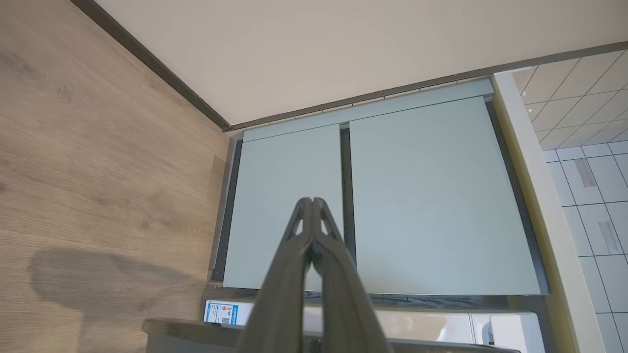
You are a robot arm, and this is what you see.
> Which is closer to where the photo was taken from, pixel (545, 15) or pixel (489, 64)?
Pixel (545, 15) is closer.
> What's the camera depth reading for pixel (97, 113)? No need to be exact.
531 millimeters, roughly.
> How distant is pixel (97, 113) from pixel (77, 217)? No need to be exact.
239 millimeters or so.
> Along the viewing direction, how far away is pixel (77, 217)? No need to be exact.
Roughly 465 millimeters from the viewpoint.
